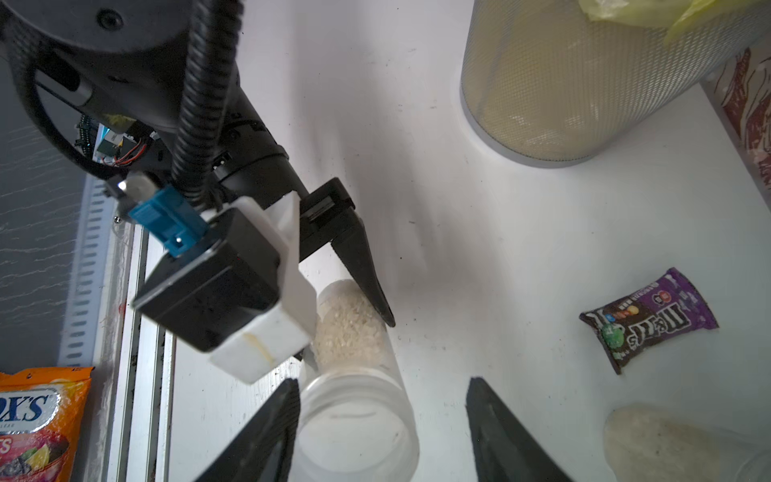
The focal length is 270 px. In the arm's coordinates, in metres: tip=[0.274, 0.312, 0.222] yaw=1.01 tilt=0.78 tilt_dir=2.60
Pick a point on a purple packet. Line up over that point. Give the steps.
Purple packet: pixel (665, 310)
Going straight down, the gripper lands at: (385, 382)
Error right in the picture ≈ 0.282 m
Error up in the picture ≈ 0.041 m
Picture right, in the arm's axes = (cos(yaw), sin(yaw)) = (cos(1.01), sin(1.01)) = (0.532, 0.847)
Picture up, in the arm's axes = (-sin(yaw), cos(yaw)) = (-0.847, 0.532)
Move = error right × picture right + error up × picture up = 0.282 × (0.532, 0.847) + 0.041 × (-0.847, 0.532) = (0.115, 0.261) m
Goal = tip + move = (0.274, 0.312) + (0.115, 0.261) = (0.389, 0.573) m
Length of the move = √(0.115² + 0.261²) = 0.285 m
Lined up before the move (within 0.02 m)? 0.285 ≥ 0.02, so no
